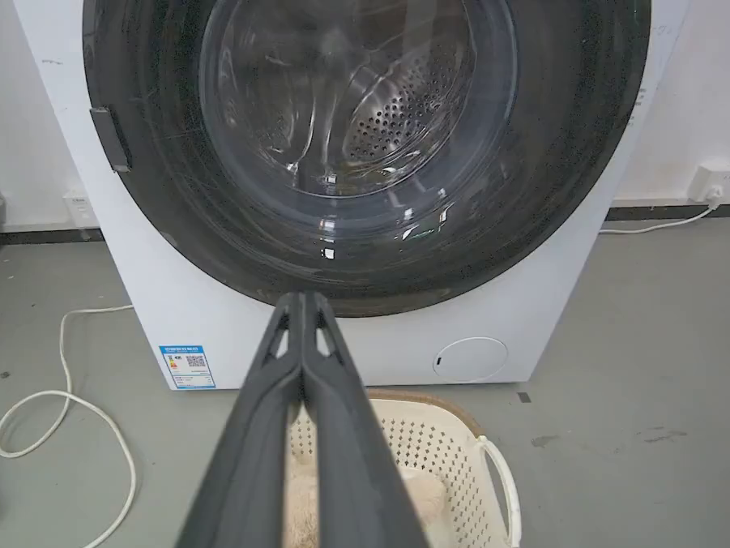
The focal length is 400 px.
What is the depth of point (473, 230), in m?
0.428
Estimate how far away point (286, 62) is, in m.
0.398
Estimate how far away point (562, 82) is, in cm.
34.2
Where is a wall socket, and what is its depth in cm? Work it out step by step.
Location: (718, 175)
Edge pixels: (706, 201), (724, 162)
Size in the image = sqrt((724 - 706)**2 + (201 - 162)**2) = 43 px
Real size ~ 10.2 cm
Distance from the camera = focal length * real size / size in the image = 400 * 10.2 / 43 = 94.9 cm
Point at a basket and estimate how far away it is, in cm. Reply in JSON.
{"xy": [441, 444], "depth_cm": 50.2}
